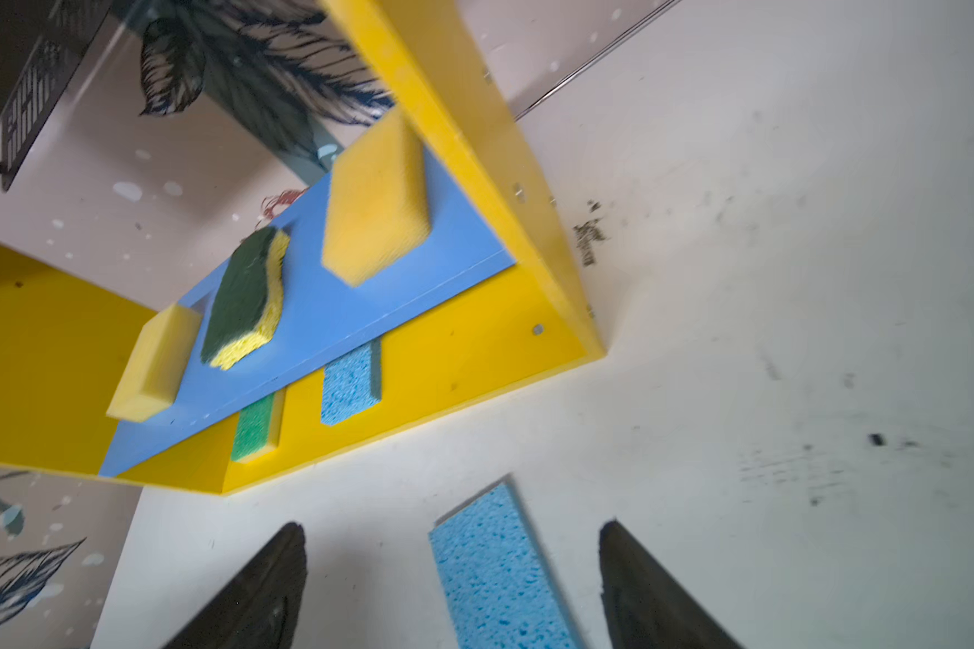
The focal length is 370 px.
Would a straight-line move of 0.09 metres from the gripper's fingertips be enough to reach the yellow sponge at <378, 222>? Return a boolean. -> False
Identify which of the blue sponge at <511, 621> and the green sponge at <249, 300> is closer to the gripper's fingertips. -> The blue sponge
